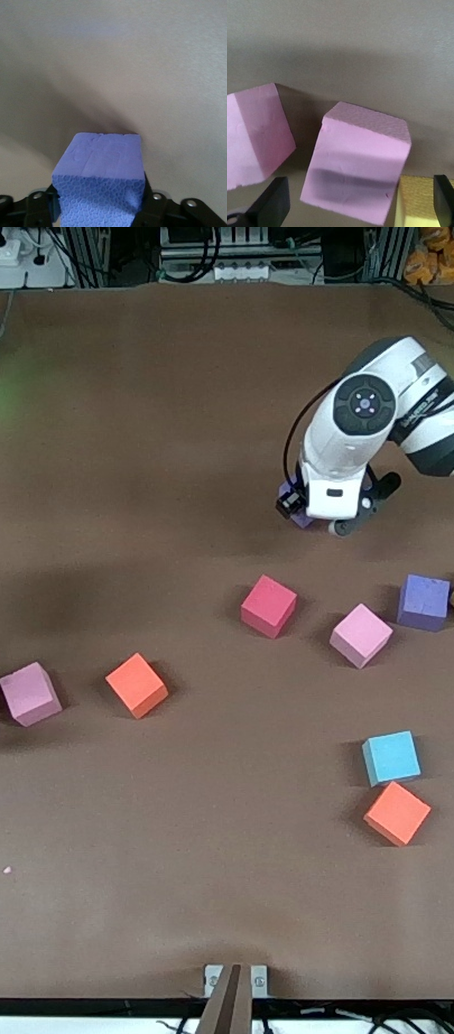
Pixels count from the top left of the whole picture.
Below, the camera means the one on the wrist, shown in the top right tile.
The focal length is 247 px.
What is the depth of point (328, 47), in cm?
20.9
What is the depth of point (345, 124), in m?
0.16
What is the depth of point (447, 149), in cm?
21.8
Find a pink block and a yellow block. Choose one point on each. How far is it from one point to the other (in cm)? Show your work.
Pink block: at (357, 170), depth ~ 16.0 cm
Yellow block: at (428, 209), depth ~ 17.7 cm
Gap across the image ~ 6.1 cm
Depth gap = 17.7 - 16.0 = 1.7 cm
Total distance = sqrt(gap across the image**2 + depth gap**2) = sqrt(6.1**2 + 1.7**2) = 6.3 cm
